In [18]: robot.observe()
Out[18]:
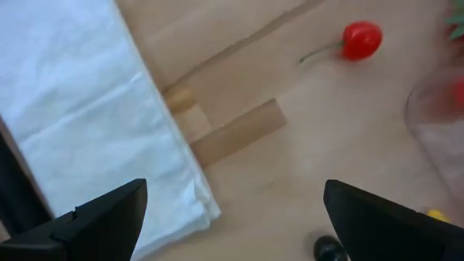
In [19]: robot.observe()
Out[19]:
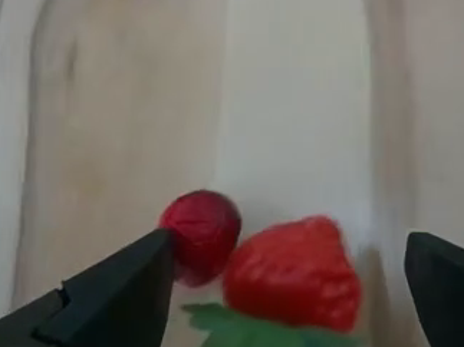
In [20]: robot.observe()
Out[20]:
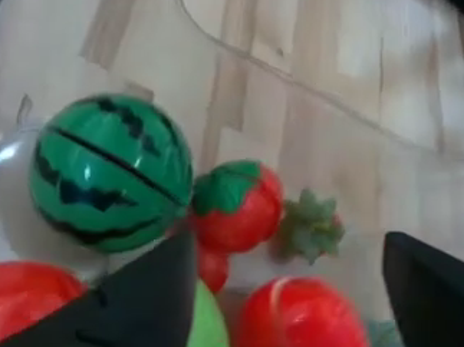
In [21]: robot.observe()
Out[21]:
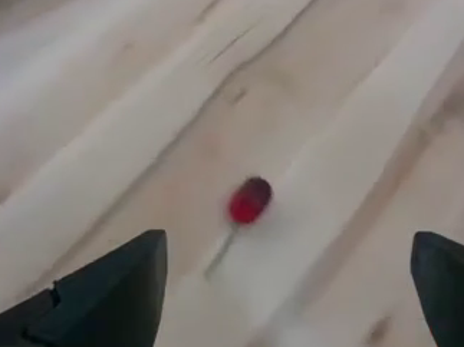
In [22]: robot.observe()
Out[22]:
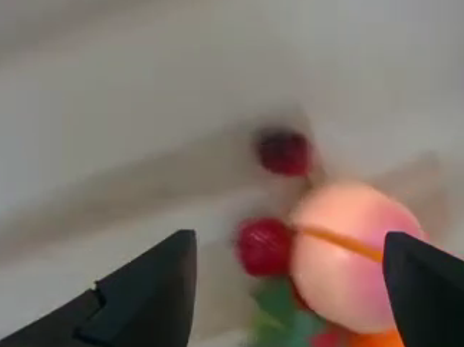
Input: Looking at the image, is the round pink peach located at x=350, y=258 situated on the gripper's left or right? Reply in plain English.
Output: I'm going with right.
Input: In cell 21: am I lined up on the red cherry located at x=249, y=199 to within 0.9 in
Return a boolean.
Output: false
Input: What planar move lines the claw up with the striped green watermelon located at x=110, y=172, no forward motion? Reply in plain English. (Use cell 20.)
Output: Needs 2.3 in left and 0.0 in up to point at the striped green watermelon located at x=110, y=172.
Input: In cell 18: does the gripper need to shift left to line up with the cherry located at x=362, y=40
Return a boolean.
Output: false
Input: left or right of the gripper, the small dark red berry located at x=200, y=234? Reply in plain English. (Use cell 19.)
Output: Hmm, left.
